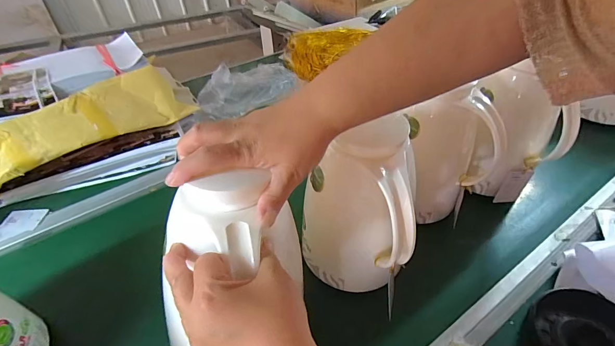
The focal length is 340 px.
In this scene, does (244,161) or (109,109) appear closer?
(244,161)

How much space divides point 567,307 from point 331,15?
1.294 metres

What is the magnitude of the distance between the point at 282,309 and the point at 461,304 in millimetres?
366

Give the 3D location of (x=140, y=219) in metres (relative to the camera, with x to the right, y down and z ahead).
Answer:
(-0.335, 0.093, 0.675)

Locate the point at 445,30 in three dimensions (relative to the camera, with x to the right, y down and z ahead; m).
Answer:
(0.107, -0.110, 0.260)

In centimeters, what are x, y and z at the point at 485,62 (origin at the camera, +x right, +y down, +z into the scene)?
(14.6, -9.0, 27.7)

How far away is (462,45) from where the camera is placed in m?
0.264

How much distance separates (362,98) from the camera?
0.278m

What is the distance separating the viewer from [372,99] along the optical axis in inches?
11.01

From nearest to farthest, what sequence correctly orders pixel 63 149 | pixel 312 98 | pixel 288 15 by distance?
1. pixel 312 98
2. pixel 63 149
3. pixel 288 15

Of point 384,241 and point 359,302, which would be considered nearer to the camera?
point 384,241

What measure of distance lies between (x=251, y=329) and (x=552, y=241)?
55.8cm

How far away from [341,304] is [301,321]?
273mm

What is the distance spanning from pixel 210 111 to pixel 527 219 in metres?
0.717

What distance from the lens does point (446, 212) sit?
57.7cm

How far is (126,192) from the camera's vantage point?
0.657 meters

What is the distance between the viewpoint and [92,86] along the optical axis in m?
0.606

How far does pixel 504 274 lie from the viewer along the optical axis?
0.529 metres

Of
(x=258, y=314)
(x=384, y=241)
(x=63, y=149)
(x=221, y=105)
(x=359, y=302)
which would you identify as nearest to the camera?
(x=258, y=314)

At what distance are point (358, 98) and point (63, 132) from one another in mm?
544

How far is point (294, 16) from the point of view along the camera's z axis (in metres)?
1.205

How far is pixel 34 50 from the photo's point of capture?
7.007ft

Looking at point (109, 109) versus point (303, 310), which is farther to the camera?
point (109, 109)
